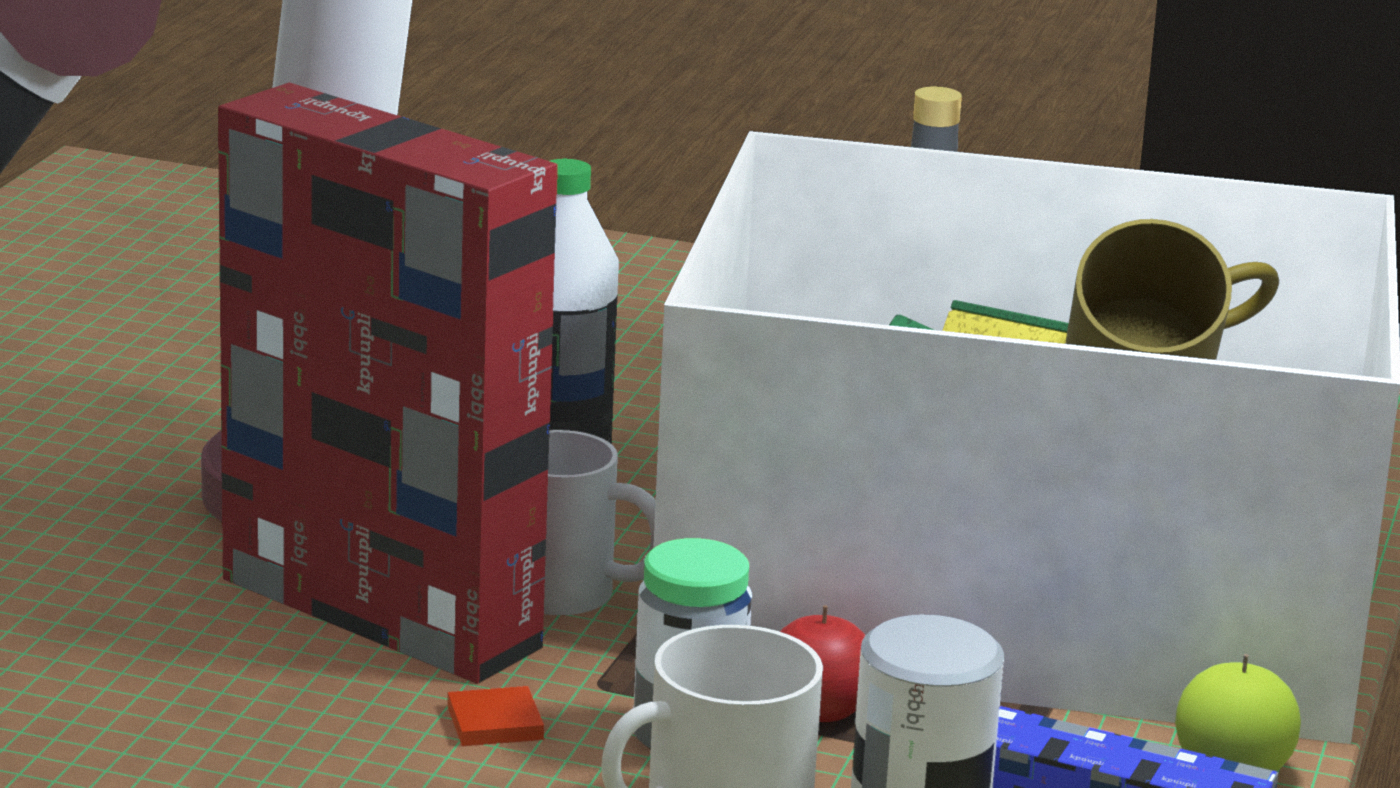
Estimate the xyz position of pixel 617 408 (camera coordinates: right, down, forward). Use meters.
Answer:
(-0.055, 0.010, 2.319)

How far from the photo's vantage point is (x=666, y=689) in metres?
1.785

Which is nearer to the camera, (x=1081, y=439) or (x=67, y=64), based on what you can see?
(x=1081, y=439)

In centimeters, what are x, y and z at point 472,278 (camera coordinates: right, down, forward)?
(-12.2, -6.2, 186.4)

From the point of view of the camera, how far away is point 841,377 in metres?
1.905

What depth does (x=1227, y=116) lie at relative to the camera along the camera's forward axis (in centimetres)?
477.3

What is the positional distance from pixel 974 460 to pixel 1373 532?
0.722ft

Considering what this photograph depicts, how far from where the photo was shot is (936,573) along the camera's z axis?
1.941 meters

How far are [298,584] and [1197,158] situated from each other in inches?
116.86

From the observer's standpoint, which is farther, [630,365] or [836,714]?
[630,365]

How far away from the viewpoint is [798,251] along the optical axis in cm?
219.9

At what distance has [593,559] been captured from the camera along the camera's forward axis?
2.034 meters

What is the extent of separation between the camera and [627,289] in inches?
99.06

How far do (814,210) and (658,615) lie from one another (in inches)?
16.44

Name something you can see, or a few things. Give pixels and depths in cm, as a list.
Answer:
- mug (1160, 291): 200.5 cm
- tile (495, 716): 190.5 cm

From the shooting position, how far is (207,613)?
6.632 feet

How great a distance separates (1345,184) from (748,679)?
3061 millimetres

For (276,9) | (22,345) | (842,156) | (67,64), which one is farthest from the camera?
(276,9)
